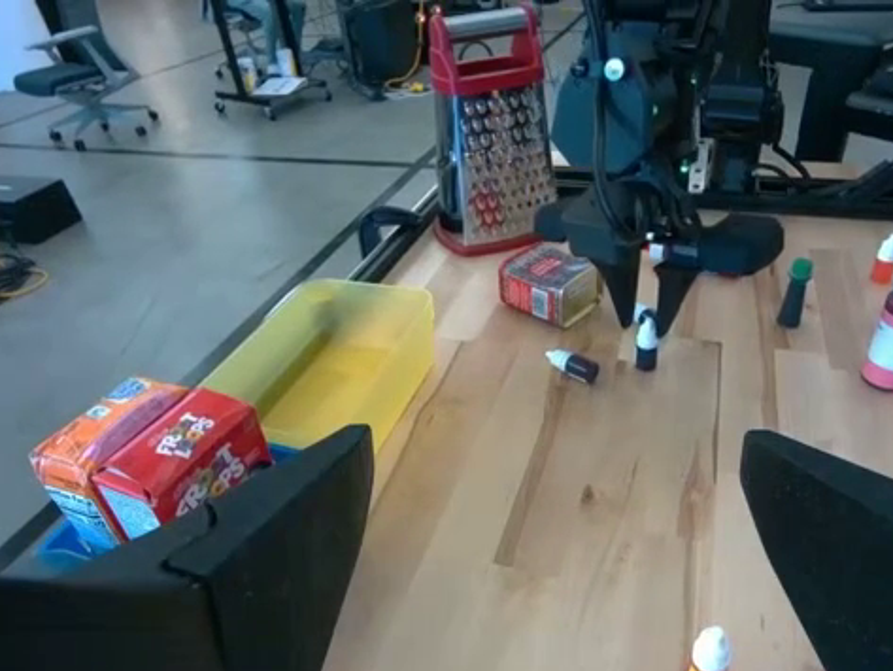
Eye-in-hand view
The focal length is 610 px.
I'm teleoperating. How do I nudge the gripper in its own frame to get to the red box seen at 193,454, in cm?
The end effector reaches the red box with its fingertips after moving 16.6 centimetres left, 9.9 centimetres down and 17.2 centimetres forward.
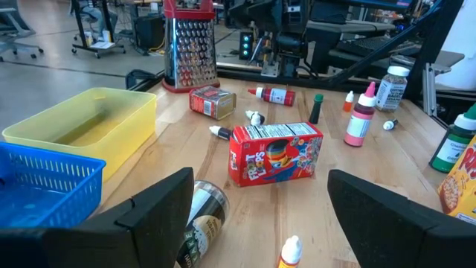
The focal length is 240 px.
I'm teleoperating. How do I nudge the gripper in its own frame to get to the orange box seen at 457,189, in cm?
The end effector reaches the orange box seen at 457,189 with its fingertips after moving 25.1 centimetres right, 10.2 centimetres down and 15.3 centimetres forward.
